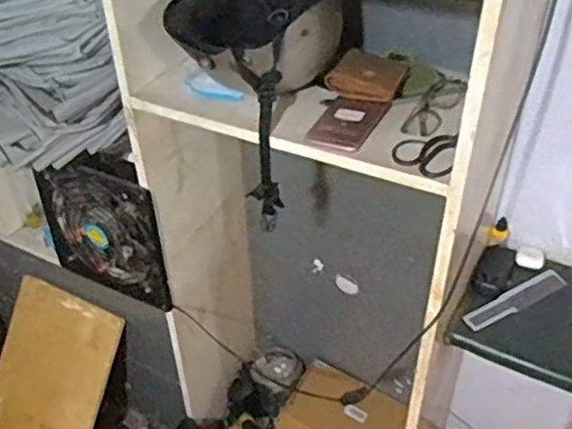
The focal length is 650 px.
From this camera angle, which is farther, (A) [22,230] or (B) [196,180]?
(A) [22,230]

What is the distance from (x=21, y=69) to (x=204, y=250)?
1.634 ft

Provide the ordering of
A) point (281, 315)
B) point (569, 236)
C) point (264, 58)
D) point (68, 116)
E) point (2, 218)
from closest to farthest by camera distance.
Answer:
point (264, 58), point (68, 116), point (569, 236), point (2, 218), point (281, 315)

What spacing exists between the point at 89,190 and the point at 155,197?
5.81 inches

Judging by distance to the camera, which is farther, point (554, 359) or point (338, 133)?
point (554, 359)

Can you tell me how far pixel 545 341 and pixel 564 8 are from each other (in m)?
0.482

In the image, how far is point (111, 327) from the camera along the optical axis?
1358 millimetres

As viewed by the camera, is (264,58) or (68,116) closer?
(264,58)

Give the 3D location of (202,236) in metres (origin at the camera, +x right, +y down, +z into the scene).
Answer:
(-0.169, 0.044, 1.291)

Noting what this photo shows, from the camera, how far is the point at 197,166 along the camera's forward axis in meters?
1.161

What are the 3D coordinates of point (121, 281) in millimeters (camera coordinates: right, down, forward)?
(-329, 134, 1266)

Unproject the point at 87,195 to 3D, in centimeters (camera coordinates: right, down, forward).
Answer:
(-36.9, -3.6, 117.8)

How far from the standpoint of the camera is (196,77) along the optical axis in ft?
3.172

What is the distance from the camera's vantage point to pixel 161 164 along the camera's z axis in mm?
1075

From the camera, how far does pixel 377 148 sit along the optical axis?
849 mm

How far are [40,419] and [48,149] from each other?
0.683 meters

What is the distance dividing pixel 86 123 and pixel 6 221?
1.664 ft

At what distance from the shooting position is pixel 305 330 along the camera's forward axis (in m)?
1.514

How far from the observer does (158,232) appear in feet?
3.706

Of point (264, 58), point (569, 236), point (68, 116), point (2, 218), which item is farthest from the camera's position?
point (2, 218)

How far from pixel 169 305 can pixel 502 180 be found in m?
0.628

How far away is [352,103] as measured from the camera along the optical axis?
35.82 inches

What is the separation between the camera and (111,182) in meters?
1.094
